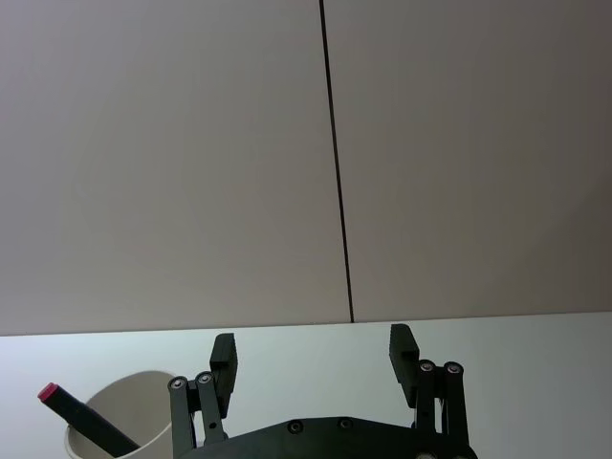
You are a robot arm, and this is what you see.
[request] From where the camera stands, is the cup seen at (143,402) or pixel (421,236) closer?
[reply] The cup seen at (143,402)
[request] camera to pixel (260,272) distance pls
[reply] 20.7 in
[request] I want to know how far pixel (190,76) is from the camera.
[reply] 16.9 in
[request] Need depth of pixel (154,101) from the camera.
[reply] 17.5 in
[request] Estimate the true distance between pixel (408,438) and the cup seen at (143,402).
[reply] 11.6 in
